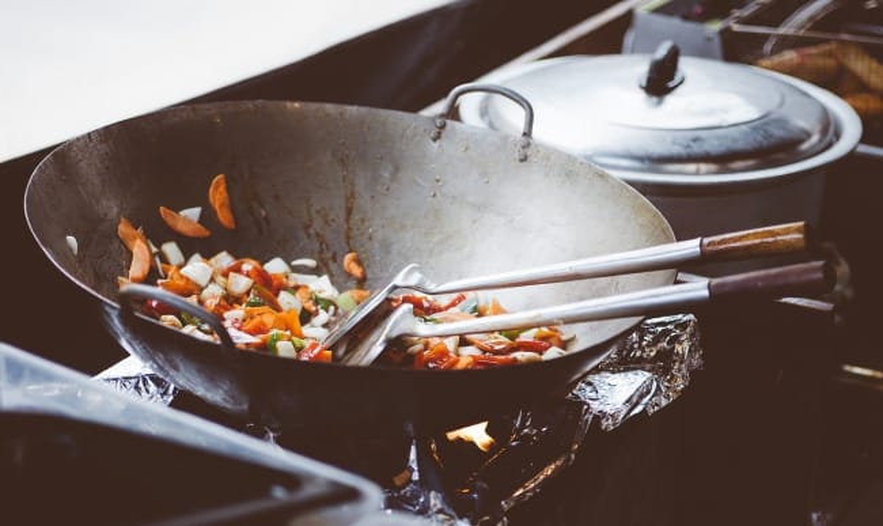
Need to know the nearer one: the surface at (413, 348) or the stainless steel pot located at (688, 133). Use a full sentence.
The nearer to the camera, of the surface at (413, 348) and the stainless steel pot located at (688, 133), is the surface at (413, 348).
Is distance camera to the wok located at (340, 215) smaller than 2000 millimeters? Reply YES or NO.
YES
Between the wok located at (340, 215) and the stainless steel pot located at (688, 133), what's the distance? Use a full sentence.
distance from the wok located at (340, 215) to the stainless steel pot located at (688, 133) is roughly 252 millimeters
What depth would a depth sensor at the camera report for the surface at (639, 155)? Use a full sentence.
The surface at (639, 155) lies at roughly 870 millimeters from the camera.
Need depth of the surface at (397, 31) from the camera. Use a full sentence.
From the lens, the surface at (397, 31) is about 1139 millimeters away.
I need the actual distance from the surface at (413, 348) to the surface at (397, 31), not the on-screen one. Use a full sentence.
A straight line from the surface at (413, 348) to the surface at (397, 31) would be 481 millimeters long.
